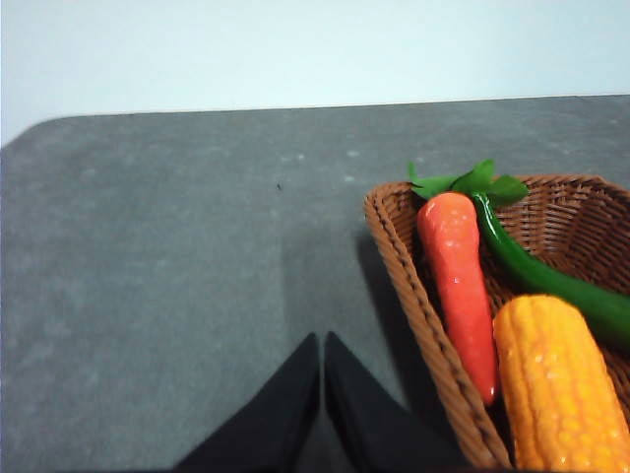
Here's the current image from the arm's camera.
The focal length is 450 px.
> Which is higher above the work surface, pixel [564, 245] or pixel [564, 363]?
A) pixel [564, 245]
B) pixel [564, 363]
B
